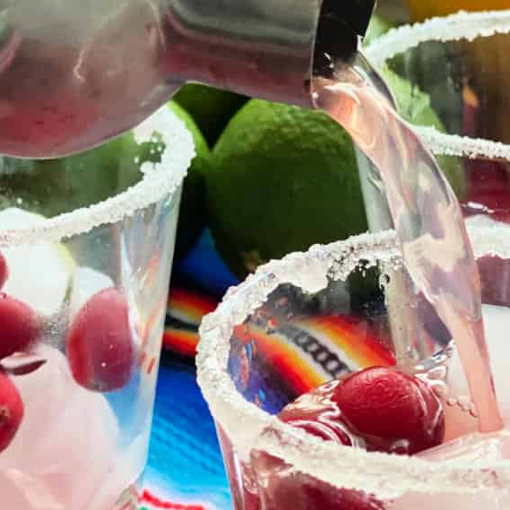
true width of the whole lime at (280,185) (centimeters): 3.9
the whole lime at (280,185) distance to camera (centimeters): 57.5
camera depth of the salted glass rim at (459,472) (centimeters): 39.2
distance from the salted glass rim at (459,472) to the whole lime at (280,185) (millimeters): 192
